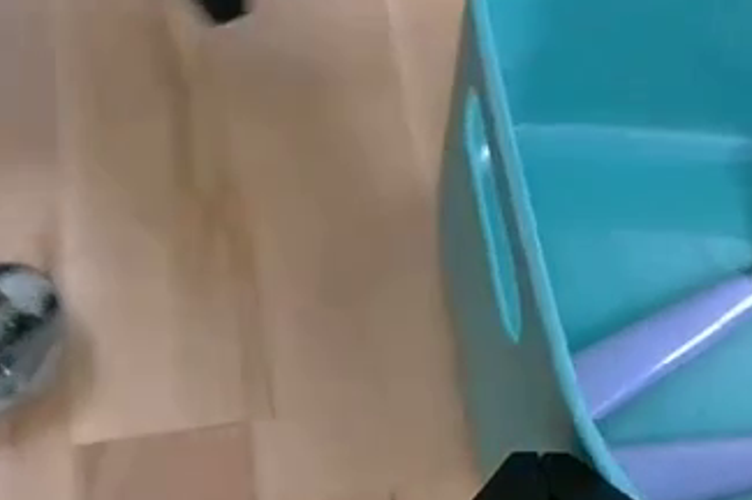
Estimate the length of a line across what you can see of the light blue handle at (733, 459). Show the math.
Real size ≈ 1.4 cm
Endpoints: (732, 439), (736, 494)
Apparent size = √((736 - 732)² + (494 - 439)²) = 55 px
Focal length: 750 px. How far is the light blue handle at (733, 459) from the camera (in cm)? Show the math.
Distance = focal length × real size / apparent size = 750 × 1.4 / 55 = 19.1 cm
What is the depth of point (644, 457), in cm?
18.6
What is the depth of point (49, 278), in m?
0.17
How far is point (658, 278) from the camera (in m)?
0.21
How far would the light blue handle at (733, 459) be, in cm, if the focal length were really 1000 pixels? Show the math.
Distance = focal length × real size / apparent size = 1000 × 1.4 / 55 = 25.5 cm
